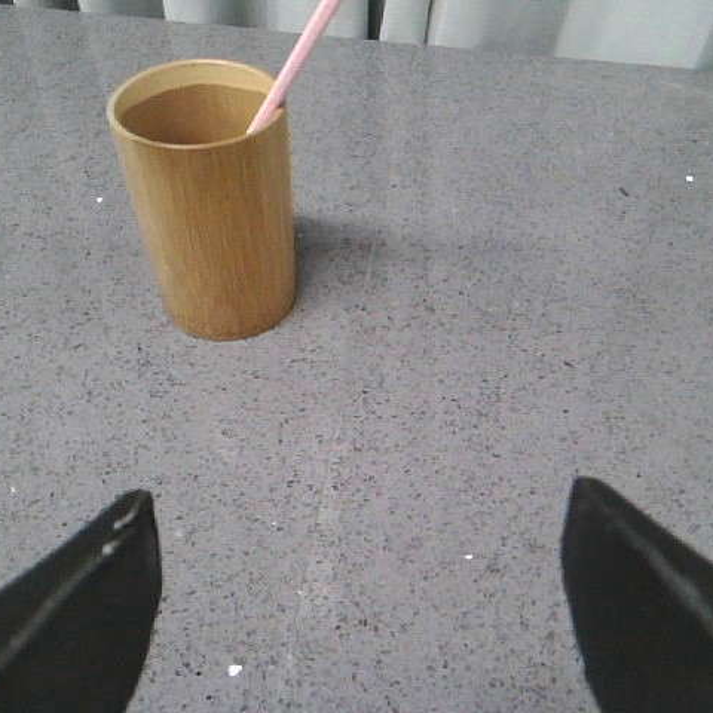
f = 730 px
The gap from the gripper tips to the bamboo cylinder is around 25.0 centimetres.
